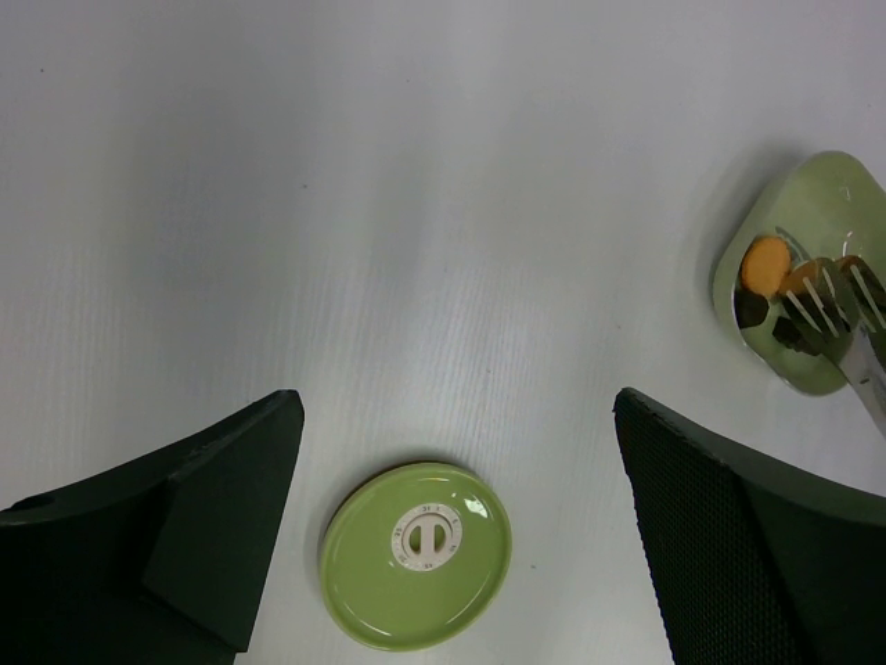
**Should the jaws be shifted right to match up with the food at pixel column 767, row 259?**
Yep.

**teleop check: sideways distance from claw to the light-green rounded-square dish at pixel column 825, row 207, in millimetres?**
Right: 262 mm.

**Estimate the left/right move needed to align the gripper with the lid at pixel column 417, row 546. (Unit: millimetres)**
Left: 20 mm.

**How much farther forward along the approach axis is the light-green rounded-square dish at pixel column 825, row 207 than the fingertips, in millimetres?**
233 mm.

**Would a 100 mm advance of the TCP along its approach vector fall short of the food at pixel column 767, row 259?**
Yep.

